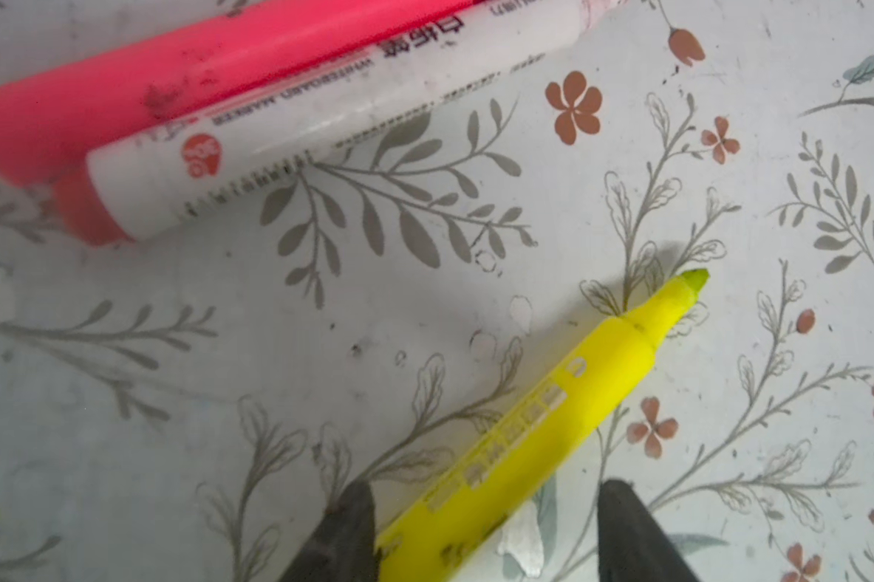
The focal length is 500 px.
Sorting the red cap seen at <83, 213> and the yellow pen seen at <516, 456> by pixel row counted from the top, largest first, which ends up first in the list: the red cap seen at <83, 213> or the yellow pen seen at <516, 456>?
Options: the red cap | the yellow pen
Answer: the yellow pen
Which piece, left or right, would the red cap seen at <83, 213> land in if the picture were sliced top to bottom at a point between the yellow pen seen at <516, 456> and the red cap seen at <83, 213>?
Options: left | right
Answer: left
If the camera image is displayed rotated a half-turn, which side, right or left, would the yellow pen seen at <516, 456> be on relative to the white pen seen at <156, 179>?
Options: left | right
Answer: left
